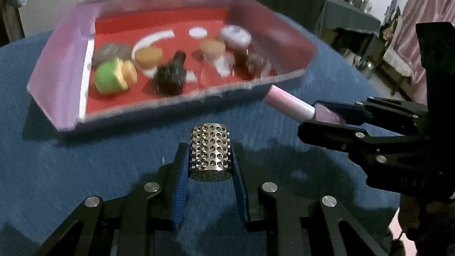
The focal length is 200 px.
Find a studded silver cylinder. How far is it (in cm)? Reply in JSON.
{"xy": [210, 159], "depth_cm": 10.7}
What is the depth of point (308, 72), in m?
0.307
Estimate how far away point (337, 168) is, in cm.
17.6
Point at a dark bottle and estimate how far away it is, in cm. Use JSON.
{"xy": [170, 77], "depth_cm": 21.0}
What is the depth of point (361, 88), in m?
0.305
